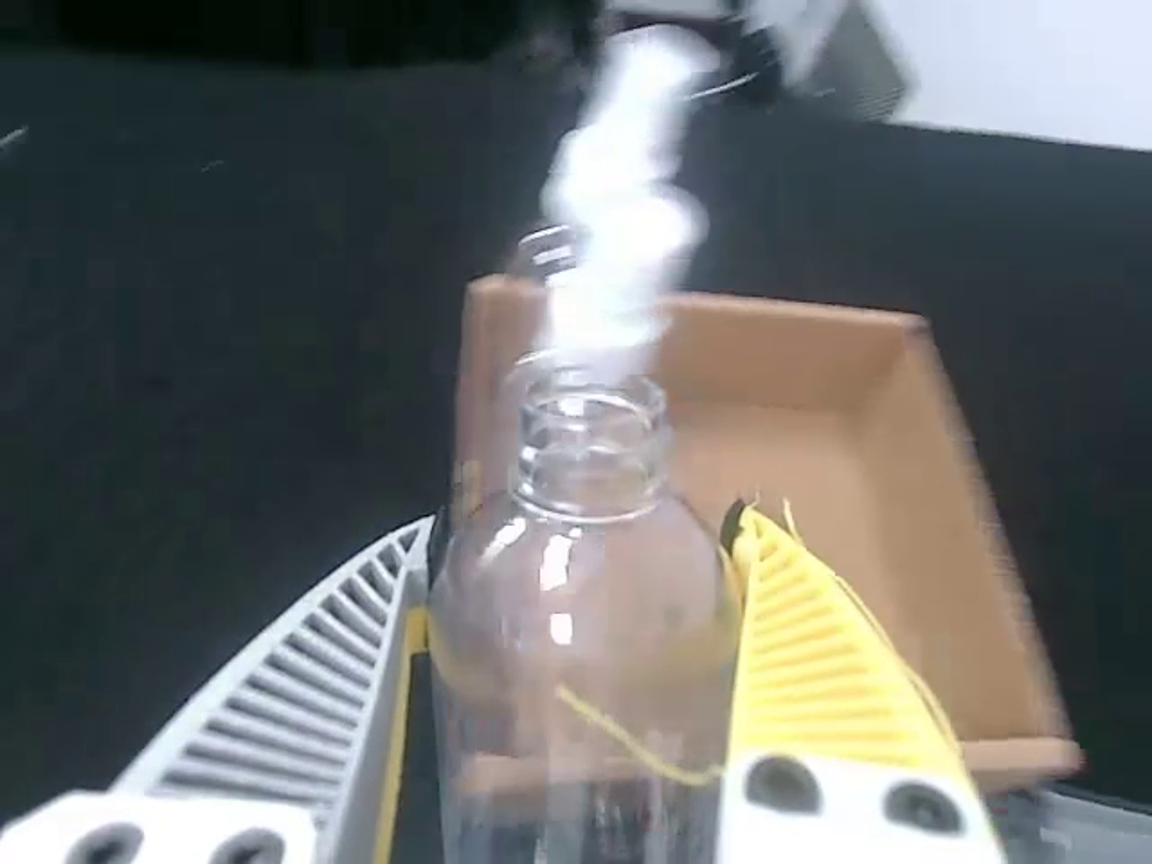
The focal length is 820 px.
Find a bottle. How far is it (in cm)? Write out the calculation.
Pixel: (585, 612)
Endpoints: (431, 615), (737, 615)
Apparent span = 737 - 431 = 306 px
Actual span ≈ 4.3 cm
Depth = focal length * actual span / apparent span = 820 * 4.3 / 306 = 11.5 cm
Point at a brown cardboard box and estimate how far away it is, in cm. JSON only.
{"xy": [814, 405], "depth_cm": 32.2}
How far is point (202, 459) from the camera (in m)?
0.272
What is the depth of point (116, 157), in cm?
35.4
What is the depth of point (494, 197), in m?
0.377
